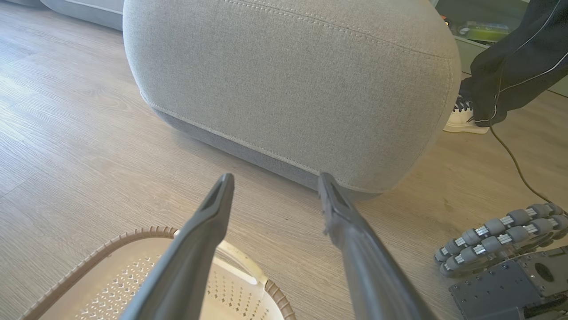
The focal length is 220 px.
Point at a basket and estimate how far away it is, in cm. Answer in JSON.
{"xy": [91, 296], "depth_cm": 22.3}
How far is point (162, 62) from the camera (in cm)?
37.8
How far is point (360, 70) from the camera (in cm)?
27.0
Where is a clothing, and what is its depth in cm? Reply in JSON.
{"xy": [517, 74], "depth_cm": 61.1}
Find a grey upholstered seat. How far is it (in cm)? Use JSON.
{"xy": [310, 85], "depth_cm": 29.8}
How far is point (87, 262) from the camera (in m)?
0.210
